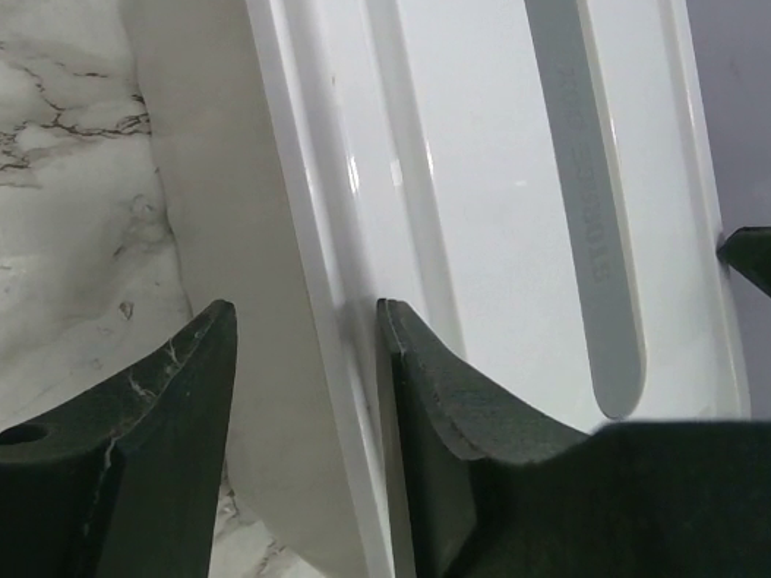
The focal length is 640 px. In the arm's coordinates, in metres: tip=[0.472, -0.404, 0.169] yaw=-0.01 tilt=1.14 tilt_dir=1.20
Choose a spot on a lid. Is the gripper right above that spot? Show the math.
Lid: pixel (446, 95)
Going straight down, the gripper lands at: (102, 318)
Gap right in the picture ≈ 0.036 m
Gap up in the picture ≈ 0.058 m
Picture right, in the arm's axes = (cos(yaw), sin(yaw)) = (cos(-0.01), sin(-0.01)) = (1.000, -0.010)
Picture up, in the arm's axes = (-sin(yaw), cos(yaw)) = (0.010, 1.000)
Move = gap right × picture right + gap up × picture up = 0.036 × (1.000, -0.010) + 0.058 × (0.010, 1.000) = (0.037, 0.058) m
Goal = tip + move = (0.472, -0.404) + (0.037, 0.058) = (0.509, -0.346) m
Distance to move = √(0.037² + 0.058²) = 0.069 m
Lined up (within 0.02 m)? 0.069 ≥ 0.02, so no
